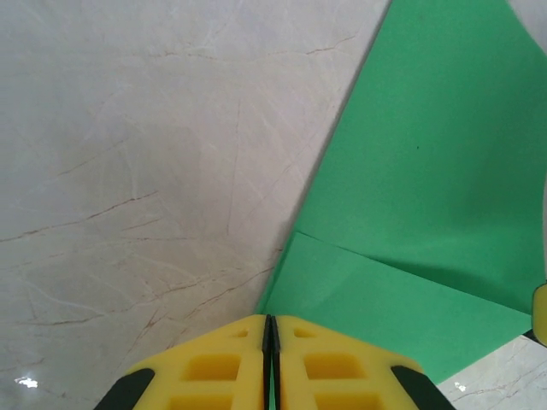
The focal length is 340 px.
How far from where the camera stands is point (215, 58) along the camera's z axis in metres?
0.086

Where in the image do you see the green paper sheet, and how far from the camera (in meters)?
(427, 162), 0.113 meters

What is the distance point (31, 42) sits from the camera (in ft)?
0.235

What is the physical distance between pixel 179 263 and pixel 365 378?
0.171ft

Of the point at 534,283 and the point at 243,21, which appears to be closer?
the point at 243,21

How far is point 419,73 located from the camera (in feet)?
0.352

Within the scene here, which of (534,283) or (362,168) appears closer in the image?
(362,168)

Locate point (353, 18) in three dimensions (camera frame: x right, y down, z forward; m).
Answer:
(0.025, -0.055, 0.098)

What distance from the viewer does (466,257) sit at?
0.124 metres

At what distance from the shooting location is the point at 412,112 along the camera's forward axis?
10.8cm

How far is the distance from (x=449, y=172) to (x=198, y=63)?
9.0 cm

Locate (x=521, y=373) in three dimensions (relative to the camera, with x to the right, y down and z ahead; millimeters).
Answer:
(111, 73, 146)

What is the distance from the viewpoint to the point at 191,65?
0.084 m

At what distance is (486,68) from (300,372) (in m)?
0.120

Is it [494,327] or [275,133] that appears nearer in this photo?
[275,133]

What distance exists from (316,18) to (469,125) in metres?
0.067

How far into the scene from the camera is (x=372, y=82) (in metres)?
0.102

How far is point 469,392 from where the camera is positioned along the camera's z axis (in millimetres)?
135
